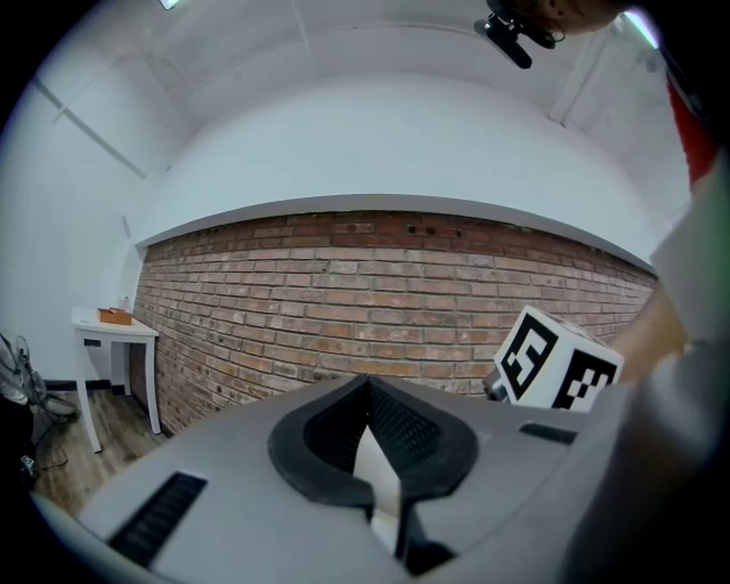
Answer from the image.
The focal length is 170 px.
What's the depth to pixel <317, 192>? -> Roughly 591 millimeters.
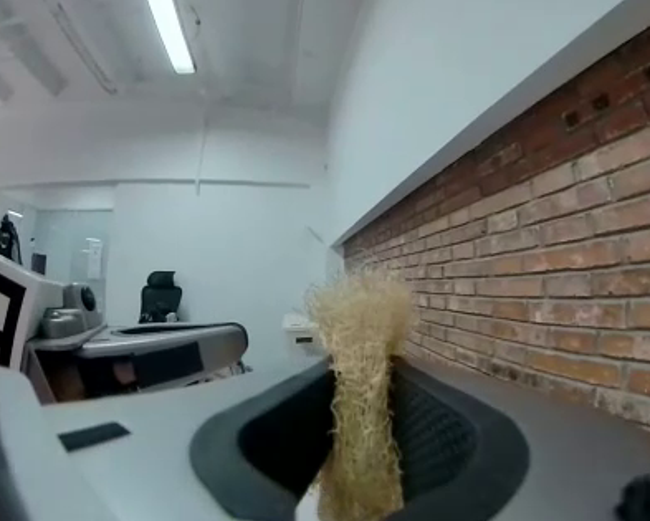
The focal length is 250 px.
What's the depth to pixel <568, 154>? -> Roughly 354 millimeters.
